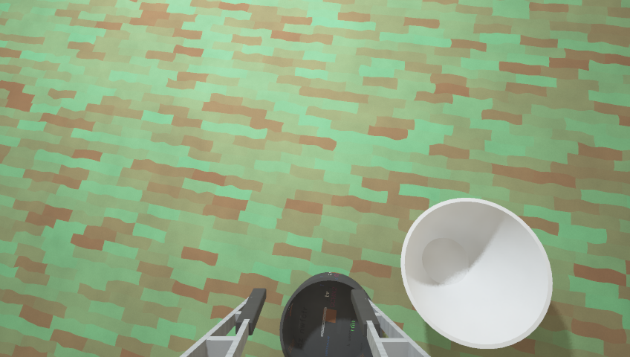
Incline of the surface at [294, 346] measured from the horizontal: 87°
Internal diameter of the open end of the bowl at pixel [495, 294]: 4 inches
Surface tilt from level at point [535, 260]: 63°
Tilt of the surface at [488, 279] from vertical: 31°
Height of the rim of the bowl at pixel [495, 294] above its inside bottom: 2 inches
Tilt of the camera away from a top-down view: 13°
